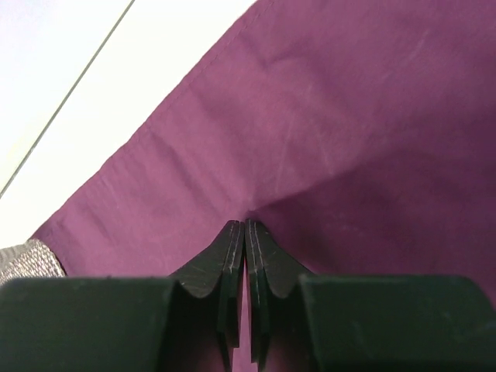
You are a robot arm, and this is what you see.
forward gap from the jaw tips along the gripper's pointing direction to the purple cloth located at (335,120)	1 centimeter
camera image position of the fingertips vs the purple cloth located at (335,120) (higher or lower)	lower
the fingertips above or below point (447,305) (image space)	above
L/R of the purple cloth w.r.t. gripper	right
